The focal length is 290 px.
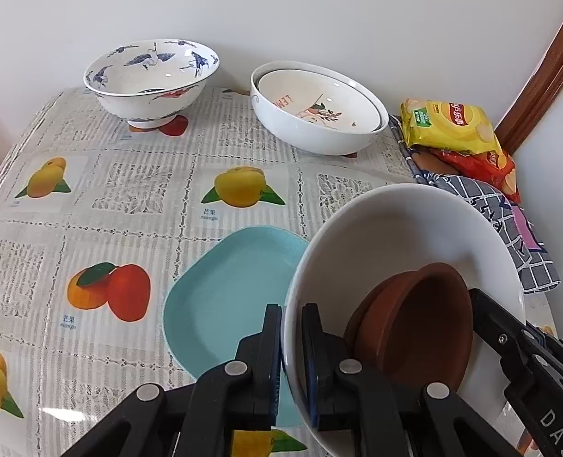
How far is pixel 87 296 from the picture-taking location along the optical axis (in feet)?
0.665

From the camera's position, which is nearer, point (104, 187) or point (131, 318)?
point (131, 318)

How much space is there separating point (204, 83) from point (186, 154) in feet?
0.297

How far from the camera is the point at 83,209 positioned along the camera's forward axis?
9.67 inches

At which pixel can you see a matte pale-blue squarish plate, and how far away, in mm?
[221, 298], 219 mm

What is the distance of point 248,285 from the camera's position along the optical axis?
233 millimetres

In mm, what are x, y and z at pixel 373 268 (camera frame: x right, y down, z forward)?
(44, 19, 129)

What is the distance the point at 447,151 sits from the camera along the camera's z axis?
431 mm

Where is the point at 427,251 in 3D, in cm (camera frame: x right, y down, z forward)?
(7.5, 1.1, 13.3)

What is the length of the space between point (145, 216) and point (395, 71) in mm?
480

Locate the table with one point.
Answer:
(41, 242)

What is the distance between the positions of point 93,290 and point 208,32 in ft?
1.289

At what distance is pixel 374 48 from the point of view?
40.4cm

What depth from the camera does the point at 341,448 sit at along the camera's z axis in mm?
74

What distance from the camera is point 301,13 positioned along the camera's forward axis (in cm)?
35.0

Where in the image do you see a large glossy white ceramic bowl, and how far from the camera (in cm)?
[406, 238], 13.1 cm

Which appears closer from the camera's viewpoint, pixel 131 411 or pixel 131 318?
pixel 131 411

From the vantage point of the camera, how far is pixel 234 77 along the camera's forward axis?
428 millimetres

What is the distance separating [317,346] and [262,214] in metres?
0.222
